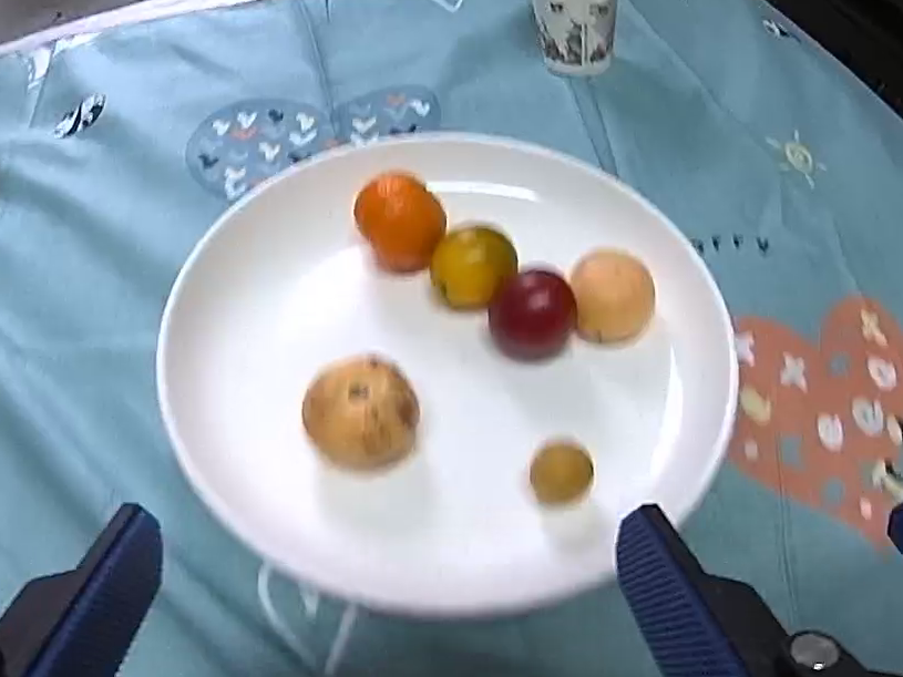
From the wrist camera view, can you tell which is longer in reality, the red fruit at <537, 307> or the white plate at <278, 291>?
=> white plate
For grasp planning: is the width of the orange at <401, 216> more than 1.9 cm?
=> Yes.
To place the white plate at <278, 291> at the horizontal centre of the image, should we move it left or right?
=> right
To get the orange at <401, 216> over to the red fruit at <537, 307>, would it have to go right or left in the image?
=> right
